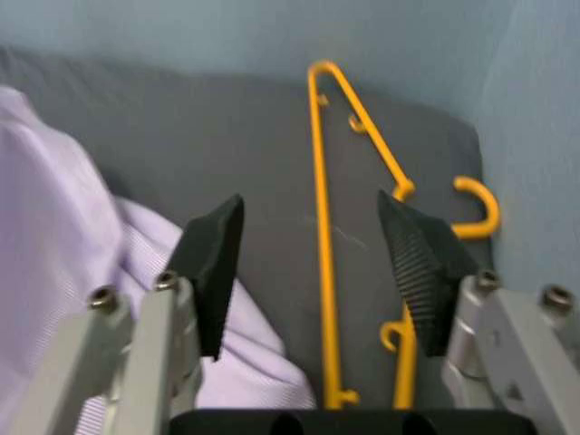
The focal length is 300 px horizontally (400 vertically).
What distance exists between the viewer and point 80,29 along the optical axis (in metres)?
0.535

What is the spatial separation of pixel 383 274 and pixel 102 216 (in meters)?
0.298

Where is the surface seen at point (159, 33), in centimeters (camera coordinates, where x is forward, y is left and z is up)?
(50.1, 22.0, 23.7)

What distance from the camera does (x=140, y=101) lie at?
1.611 ft

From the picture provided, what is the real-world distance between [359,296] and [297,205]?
0.377ft

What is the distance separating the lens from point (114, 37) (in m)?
0.529

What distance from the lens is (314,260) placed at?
32.4 cm

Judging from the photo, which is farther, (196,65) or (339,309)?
(196,65)

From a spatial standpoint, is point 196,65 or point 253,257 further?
point 196,65

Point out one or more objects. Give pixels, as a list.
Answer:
- yellow hanger [322, 226]

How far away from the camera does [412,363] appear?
25.4cm

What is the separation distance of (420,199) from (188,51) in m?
0.416

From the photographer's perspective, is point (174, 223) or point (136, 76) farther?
point (136, 76)

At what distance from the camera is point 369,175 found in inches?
14.76

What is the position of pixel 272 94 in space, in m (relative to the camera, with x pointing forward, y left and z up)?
(0.482, 0.024, 0.152)

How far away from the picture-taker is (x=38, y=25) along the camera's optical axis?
1.803 ft

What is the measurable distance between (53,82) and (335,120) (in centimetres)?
51.0

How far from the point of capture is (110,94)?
503 mm
